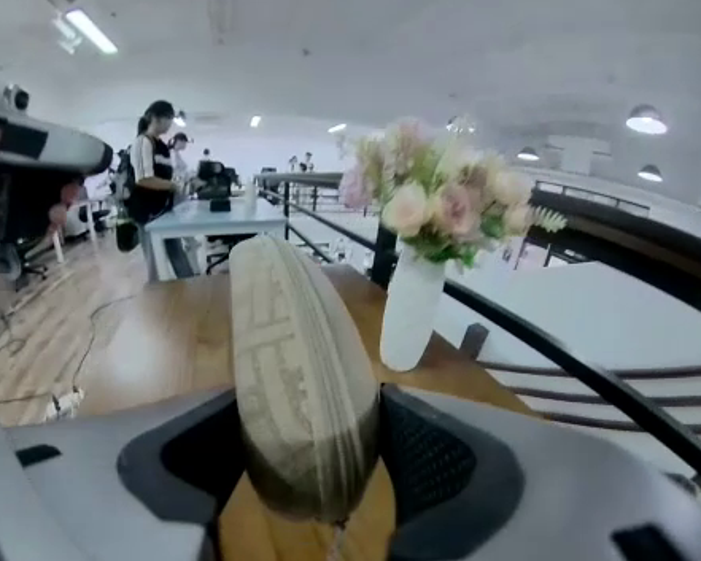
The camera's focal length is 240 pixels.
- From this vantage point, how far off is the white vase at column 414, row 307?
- 314 mm
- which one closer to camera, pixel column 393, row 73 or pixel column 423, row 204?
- Pixel column 423, row 204
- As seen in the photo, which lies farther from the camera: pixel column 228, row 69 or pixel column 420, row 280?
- Pixel column 228, row 69
